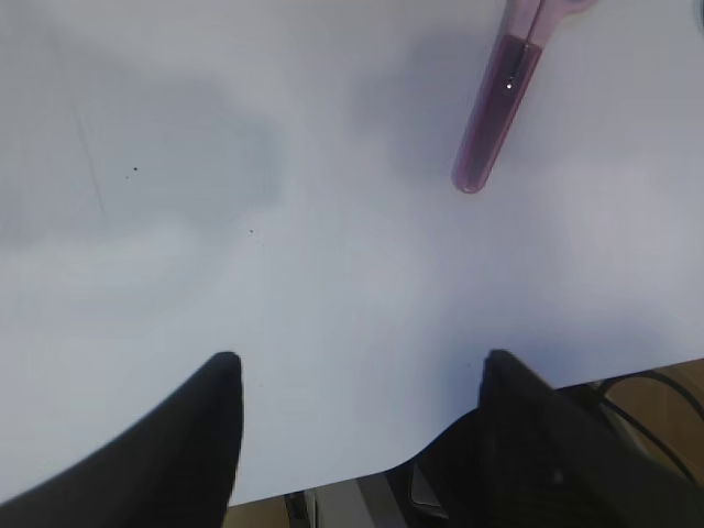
| the pink scissors at x=529, y=24 relative to gripper | Right by 2.9 in / up by 3.1 in / forward by 6.1 in |
